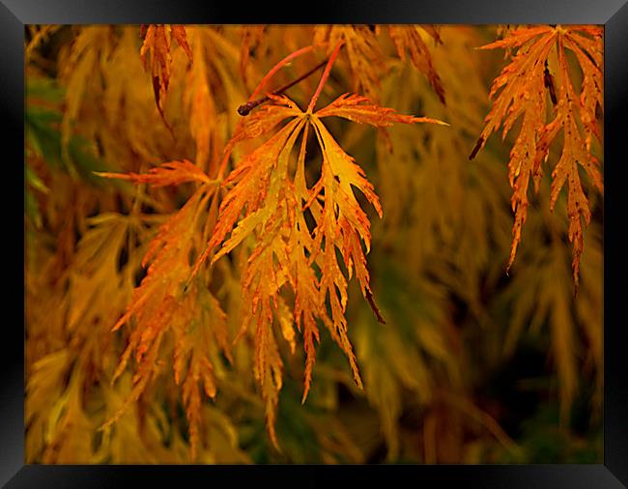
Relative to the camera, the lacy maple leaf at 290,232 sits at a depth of 11 in.
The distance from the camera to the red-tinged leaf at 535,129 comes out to 12 in.
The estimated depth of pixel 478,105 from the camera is 13 in.
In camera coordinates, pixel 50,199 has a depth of 13 in.
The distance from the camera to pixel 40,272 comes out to 13 in.
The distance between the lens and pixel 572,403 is 13 in.
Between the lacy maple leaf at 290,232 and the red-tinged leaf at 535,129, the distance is 3 in.
